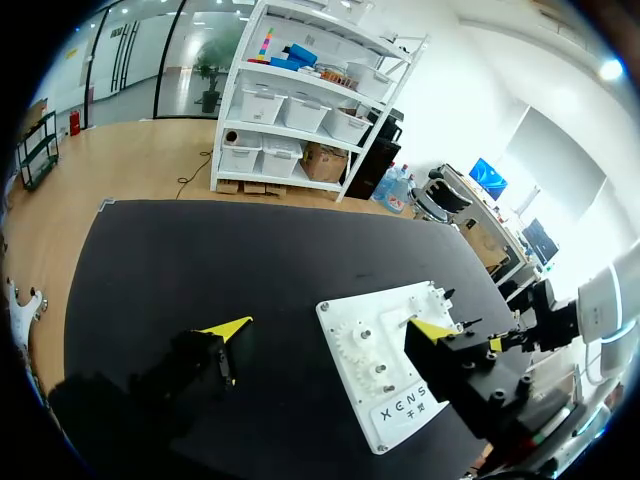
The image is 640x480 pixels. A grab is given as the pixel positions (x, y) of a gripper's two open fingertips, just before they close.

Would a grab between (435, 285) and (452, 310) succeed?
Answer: Yes

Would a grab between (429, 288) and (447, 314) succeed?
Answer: No

